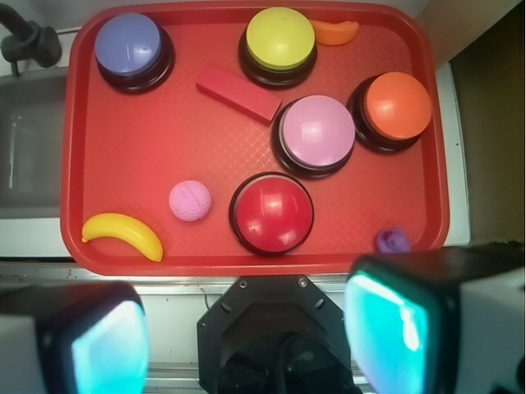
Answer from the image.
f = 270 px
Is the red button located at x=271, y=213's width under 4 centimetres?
Nope
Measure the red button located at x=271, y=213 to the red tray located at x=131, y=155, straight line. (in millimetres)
159 millimetres
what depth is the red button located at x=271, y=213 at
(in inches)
9.7 inches
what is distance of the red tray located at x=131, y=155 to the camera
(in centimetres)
28.2 centimetres
